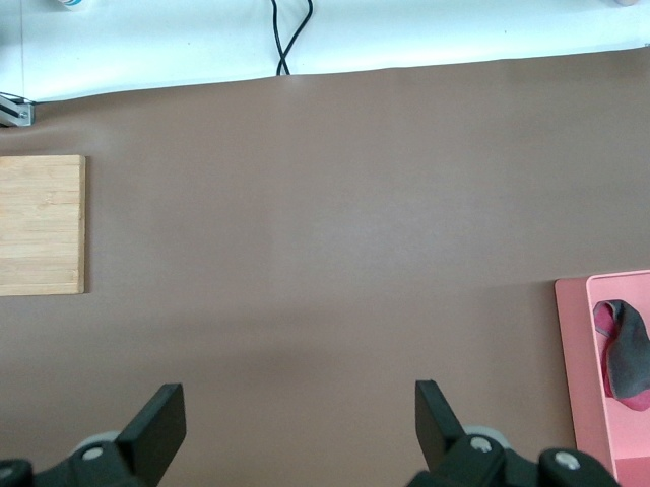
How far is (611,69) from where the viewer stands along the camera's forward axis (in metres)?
0.682

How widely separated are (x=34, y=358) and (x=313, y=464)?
20.07 inches

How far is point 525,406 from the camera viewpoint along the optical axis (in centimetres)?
64.9

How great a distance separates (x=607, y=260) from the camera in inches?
26.06

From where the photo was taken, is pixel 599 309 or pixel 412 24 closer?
pixel 599 309

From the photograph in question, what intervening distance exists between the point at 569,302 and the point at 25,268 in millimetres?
905

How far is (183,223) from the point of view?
680 millimetres

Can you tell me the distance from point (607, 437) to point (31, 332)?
3.036 feet

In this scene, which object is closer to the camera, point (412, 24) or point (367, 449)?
point (367, 449)

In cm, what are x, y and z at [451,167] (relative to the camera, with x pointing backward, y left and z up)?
(-67.7, -21.4, 13.3)

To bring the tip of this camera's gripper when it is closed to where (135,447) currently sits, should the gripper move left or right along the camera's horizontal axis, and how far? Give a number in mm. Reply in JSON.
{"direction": "left", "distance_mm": 45}

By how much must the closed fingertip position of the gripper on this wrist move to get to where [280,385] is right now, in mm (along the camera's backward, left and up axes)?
(-494, 67, -175)

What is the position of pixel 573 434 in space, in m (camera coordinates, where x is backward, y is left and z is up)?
(-0.644, -0.407, -0.315)

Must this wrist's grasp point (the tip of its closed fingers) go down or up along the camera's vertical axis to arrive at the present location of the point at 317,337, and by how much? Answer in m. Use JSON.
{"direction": "down", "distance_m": 0.096}

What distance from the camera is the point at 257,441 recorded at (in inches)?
25.68

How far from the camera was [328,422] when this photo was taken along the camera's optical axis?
0.652 metres

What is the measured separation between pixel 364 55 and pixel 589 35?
39.9 centimetres

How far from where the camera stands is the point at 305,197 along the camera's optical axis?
0.679 meters

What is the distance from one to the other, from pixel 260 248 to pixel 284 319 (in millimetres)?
128

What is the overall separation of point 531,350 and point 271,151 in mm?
557

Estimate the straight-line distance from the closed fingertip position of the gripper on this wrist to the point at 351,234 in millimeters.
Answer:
518

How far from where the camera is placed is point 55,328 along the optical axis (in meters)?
0.671

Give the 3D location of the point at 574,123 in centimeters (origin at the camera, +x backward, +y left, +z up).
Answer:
(-67.8, -43.0, 21.2)

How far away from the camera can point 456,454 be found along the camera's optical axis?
0.339ft
